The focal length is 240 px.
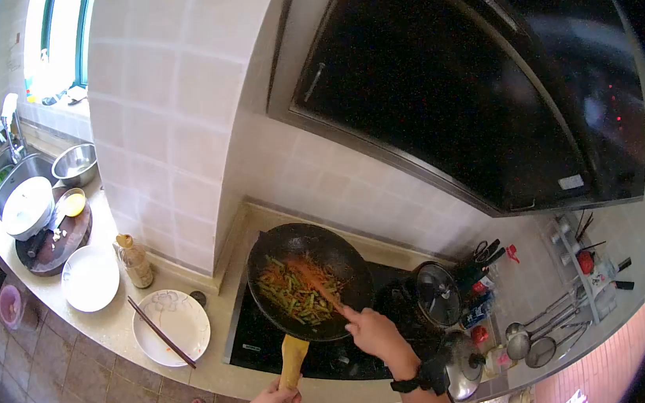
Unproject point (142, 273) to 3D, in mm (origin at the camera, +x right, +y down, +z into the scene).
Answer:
(-414, 168, 429)

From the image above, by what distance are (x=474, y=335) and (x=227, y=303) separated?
0.92 metres

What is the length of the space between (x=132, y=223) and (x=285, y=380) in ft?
1.62

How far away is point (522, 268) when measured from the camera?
771 mm

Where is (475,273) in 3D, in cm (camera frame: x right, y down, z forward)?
(61.2, 28.2, 79.1)

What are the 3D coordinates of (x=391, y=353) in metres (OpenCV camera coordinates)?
(0.110, 0.231, 0.306)

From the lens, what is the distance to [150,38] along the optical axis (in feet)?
0.64

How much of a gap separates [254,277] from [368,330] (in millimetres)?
324

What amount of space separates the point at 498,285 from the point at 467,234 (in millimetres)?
277

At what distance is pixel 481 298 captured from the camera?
76.0 centimetres

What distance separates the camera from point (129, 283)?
0.44 metres

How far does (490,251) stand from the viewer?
2.575ft

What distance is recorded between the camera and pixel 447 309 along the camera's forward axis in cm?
75.0

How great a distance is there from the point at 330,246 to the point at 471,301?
2.041 feet

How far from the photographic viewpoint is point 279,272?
0.59m

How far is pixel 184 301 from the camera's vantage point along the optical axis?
0.49m

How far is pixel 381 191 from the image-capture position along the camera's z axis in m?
0.76

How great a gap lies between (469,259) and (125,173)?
3.643 ft
